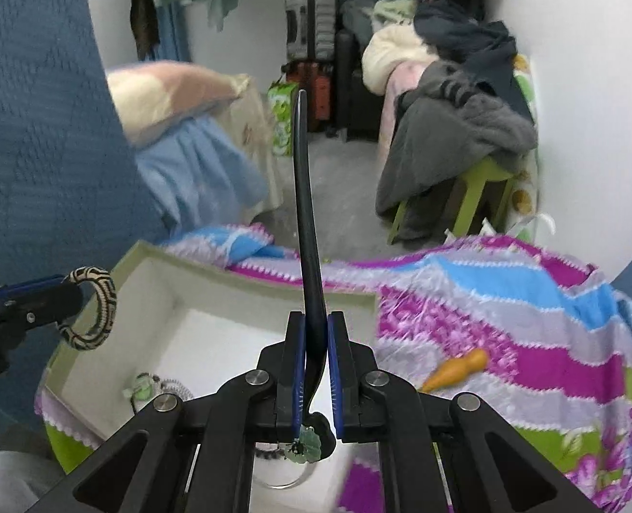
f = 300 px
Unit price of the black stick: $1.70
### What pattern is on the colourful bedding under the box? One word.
Striped

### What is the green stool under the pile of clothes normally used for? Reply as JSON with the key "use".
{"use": "sitting on"}

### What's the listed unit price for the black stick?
The black stick is listed at $1.70.

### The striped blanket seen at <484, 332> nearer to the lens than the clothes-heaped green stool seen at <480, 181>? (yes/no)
yes

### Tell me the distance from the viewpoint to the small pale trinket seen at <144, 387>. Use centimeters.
26.3

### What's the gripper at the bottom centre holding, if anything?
It is holding a long, thin, curved black stick upright between its jaws.

